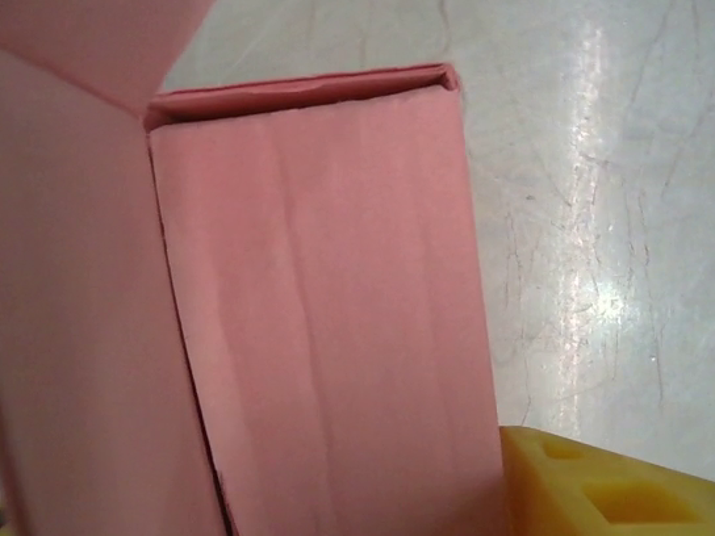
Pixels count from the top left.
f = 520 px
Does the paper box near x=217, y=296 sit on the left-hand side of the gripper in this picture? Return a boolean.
True
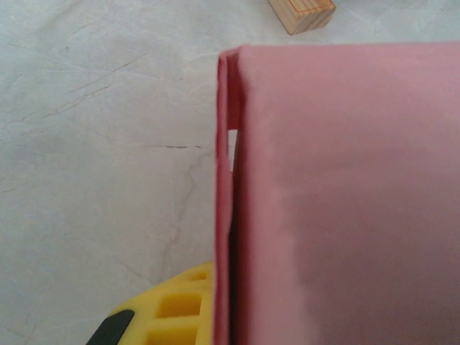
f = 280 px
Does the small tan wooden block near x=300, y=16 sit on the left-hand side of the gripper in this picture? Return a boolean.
False
